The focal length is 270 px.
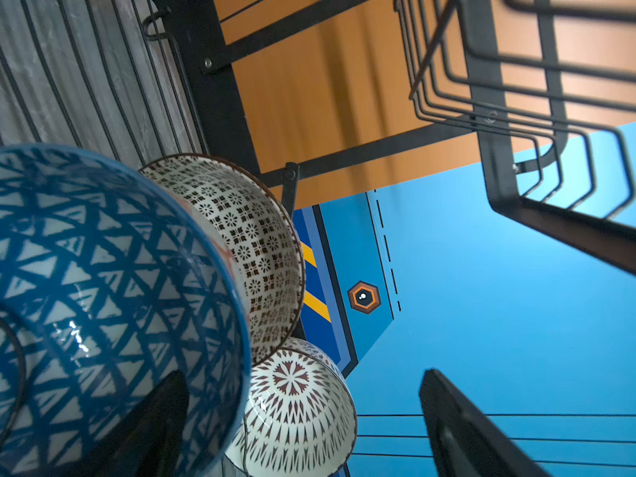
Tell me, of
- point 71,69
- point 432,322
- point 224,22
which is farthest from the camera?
point 432,322

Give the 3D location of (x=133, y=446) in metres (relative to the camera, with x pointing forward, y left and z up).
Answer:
(0.063, 0.044, -0.046)

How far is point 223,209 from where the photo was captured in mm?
185

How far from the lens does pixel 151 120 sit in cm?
20.5

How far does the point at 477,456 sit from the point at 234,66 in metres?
0.260

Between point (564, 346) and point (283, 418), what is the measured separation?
0.346 metres

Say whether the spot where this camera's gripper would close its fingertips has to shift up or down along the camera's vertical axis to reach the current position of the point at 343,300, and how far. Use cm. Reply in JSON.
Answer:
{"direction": "down", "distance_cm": 3.4}

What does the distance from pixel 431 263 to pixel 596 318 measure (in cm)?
18.9

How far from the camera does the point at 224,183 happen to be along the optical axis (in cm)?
16.6

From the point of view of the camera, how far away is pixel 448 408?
8.5 centimetres

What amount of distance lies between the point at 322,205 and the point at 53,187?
0.290 m

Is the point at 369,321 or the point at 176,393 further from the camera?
the point at 369,321

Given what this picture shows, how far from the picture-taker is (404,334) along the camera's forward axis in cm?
38.4

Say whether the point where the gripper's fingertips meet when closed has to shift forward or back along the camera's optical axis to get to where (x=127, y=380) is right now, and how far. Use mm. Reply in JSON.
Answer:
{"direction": "forward", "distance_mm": 27}

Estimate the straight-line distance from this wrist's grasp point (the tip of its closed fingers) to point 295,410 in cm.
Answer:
18.4

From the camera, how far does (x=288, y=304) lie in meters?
0.152

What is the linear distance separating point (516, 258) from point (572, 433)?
23.8 centimetres

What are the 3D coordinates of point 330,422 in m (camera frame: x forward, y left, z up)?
(0.231, -0.010, -0.146)

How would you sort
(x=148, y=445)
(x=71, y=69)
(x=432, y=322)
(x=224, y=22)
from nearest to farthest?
(x=148, y=445) < (x=71, y=69) < (x=224, y=22) < (x=432, y=322)

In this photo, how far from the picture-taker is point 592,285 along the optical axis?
0.315 meters

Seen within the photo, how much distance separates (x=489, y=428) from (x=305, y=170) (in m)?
0.181

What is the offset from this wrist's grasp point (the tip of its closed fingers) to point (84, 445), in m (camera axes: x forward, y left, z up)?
(0.009, 0.091, -0.029)

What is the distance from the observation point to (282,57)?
0.204m

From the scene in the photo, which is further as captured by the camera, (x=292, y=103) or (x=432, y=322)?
(x=432, y=322)

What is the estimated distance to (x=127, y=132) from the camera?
0.615 feet

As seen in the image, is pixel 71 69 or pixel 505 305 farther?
pixel 505 305

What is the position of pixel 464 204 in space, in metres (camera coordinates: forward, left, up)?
(0.323, -0.174, 0.039)
